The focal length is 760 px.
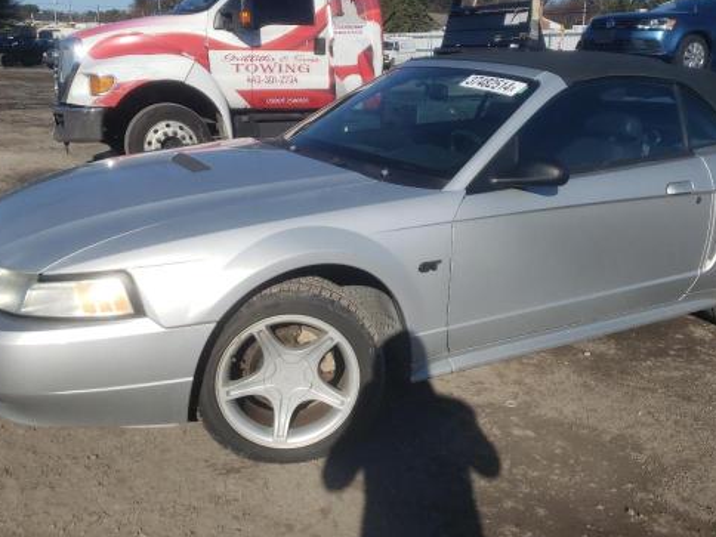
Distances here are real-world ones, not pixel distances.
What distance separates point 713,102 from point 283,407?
2815 millimetres

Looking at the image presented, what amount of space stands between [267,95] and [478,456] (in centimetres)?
543

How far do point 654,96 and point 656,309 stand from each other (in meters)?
1.09

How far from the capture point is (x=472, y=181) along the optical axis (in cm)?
309

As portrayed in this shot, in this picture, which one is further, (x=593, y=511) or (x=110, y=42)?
(x=110, y=42)

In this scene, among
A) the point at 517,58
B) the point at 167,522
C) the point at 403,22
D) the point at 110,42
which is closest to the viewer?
the point at 167,522

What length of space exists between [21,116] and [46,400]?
13115mm

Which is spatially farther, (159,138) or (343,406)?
(159,138)

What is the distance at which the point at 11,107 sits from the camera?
15945mm

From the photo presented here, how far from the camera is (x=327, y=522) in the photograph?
2.60 metres

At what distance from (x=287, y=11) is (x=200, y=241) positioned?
18.6ft

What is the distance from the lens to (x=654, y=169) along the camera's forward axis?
3.55 metres

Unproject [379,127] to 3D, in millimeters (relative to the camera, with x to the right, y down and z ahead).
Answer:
(108, -704, 3772)

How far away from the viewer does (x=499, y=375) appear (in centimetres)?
369

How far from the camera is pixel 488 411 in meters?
3.33

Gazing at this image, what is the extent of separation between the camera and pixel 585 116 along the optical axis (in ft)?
11.5

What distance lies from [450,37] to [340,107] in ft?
17.3

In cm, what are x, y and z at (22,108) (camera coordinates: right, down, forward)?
(-675, -323, 1564)

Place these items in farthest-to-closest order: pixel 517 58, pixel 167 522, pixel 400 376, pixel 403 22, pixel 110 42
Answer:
pixel 403 22 > pixel 110 42 > pixel 517 58 > pixel 400 376 > pixel 167 522

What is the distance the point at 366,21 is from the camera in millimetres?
8190

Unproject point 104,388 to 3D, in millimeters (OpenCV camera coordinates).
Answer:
(-841, 398, 2579)

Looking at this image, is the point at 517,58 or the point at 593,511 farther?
the point at 517,58

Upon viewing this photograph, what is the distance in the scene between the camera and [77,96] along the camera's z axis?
694cm
